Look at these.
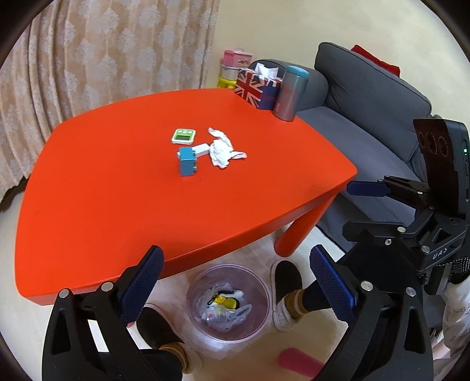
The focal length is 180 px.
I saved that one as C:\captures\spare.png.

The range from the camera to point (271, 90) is 44.3 cm.
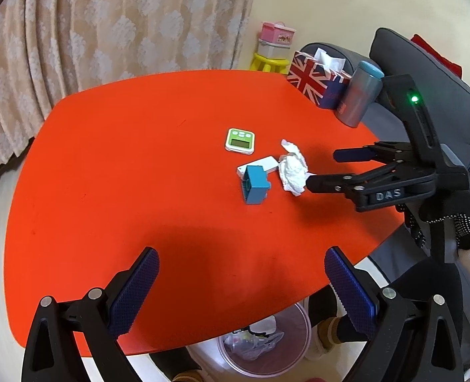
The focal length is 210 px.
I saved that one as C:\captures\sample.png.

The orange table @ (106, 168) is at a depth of 22.9 cm.
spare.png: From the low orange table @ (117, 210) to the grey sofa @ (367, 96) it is 114.9 cm.
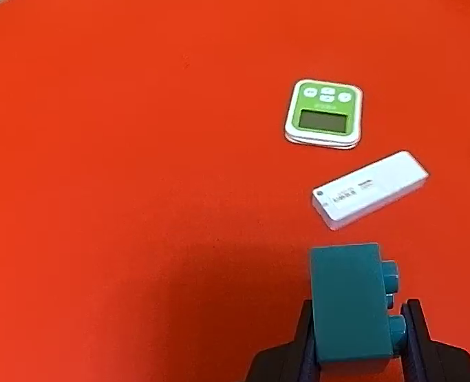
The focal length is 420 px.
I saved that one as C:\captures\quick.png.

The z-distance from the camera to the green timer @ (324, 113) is 22.9 cm.
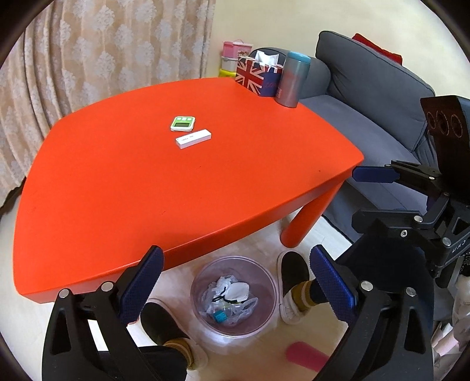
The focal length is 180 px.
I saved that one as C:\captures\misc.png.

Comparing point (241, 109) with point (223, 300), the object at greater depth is point (223, 300).
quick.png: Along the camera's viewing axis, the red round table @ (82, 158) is 23.5 cm out.
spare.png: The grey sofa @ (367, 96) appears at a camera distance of 67.9 cm.
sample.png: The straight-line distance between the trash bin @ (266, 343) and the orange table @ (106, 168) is 54.5 cm.
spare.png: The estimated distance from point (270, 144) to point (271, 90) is 21.5 cm.
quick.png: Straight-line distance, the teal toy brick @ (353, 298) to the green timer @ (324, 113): 14.7 cm.
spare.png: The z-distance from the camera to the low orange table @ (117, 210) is 20.0 cm.
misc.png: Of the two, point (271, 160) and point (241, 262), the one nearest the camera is point (271, 160).
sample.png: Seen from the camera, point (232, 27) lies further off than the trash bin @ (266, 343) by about 58.3 cm.
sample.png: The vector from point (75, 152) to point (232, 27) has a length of 128.7 cm.
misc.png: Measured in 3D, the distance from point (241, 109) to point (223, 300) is 52.7 cm.
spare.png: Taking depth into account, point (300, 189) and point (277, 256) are 50.6 cm apart.
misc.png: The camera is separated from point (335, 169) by 29.0 cm.
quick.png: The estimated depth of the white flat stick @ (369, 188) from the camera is 19.3 cm.
